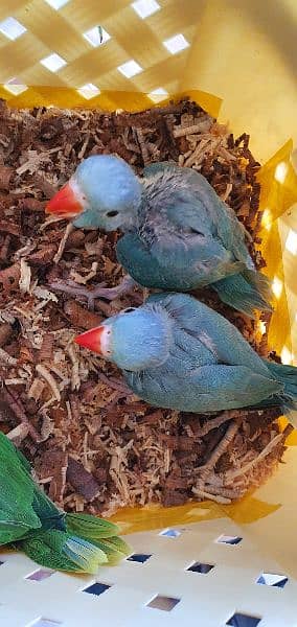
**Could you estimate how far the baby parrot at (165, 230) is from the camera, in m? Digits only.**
0.648

